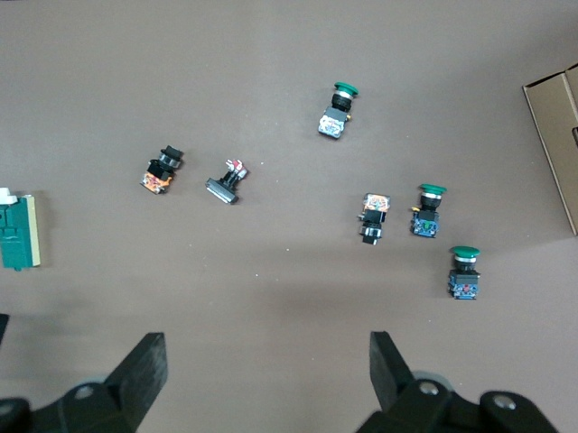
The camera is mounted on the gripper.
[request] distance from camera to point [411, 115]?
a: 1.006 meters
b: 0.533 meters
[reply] b
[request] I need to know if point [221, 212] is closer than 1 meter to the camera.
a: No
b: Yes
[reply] b
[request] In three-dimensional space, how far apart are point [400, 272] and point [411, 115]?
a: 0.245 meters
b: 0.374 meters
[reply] a
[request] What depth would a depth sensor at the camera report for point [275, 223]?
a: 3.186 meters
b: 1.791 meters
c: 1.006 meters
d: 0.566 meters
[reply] d
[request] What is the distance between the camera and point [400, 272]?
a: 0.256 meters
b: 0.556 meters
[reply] b
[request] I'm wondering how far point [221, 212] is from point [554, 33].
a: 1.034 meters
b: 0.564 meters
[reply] b
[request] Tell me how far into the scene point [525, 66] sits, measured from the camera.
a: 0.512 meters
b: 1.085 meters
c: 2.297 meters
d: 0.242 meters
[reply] a
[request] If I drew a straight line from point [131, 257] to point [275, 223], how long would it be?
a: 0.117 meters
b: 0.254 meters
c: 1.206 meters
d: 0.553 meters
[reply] b
